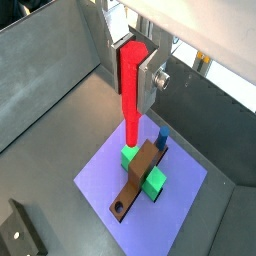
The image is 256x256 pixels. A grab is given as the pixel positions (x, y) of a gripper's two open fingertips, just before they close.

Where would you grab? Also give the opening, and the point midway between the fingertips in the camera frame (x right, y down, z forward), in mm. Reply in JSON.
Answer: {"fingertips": [[124, 170], [165, 193]], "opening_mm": 88, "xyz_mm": [39, 82, 315]}

